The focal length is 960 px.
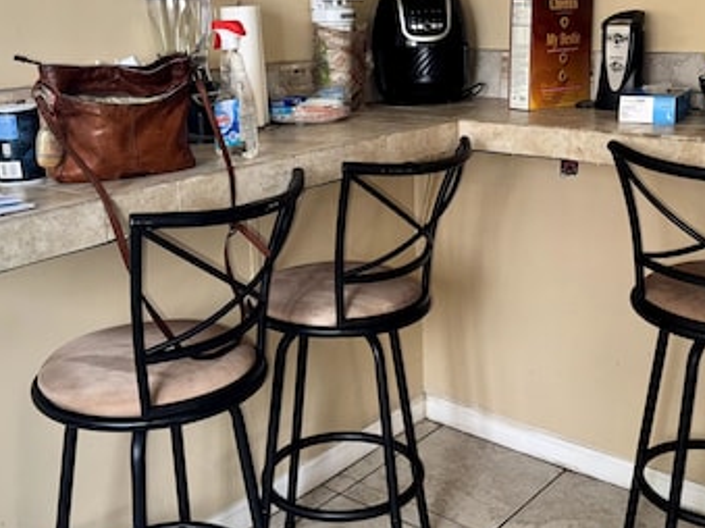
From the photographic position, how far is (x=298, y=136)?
6.98 ft

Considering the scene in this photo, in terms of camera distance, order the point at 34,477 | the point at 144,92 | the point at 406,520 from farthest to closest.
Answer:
the point at 406,520, the point at 34,477, the point at 144,92

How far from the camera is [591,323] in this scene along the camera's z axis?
269cm

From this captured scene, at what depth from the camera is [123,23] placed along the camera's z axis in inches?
81.3

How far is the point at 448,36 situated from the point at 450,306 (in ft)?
2.87

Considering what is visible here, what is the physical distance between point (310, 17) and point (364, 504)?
133 cm

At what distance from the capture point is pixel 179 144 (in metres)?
1.76

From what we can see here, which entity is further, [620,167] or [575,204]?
[575,204]

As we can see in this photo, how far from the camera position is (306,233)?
2584 millimetres

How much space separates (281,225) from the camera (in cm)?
171

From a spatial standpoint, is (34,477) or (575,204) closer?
(34,477)

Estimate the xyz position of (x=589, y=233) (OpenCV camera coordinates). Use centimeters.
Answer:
(65, -8, 261)

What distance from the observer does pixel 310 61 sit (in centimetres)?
255

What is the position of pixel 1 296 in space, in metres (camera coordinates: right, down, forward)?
(-0.71, 0.06, 1.94)

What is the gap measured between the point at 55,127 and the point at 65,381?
0.44m

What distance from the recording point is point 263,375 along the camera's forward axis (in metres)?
1.79

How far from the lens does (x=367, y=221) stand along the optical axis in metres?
2.76

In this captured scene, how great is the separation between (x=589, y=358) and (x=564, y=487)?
0.37 metres

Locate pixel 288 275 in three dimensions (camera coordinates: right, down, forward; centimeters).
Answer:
(-15, 2, 225)

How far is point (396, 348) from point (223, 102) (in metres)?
0.73

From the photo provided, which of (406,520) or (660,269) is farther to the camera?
(406,520)

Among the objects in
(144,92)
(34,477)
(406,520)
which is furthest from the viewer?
(406,520)

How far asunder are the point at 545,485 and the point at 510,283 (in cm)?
58
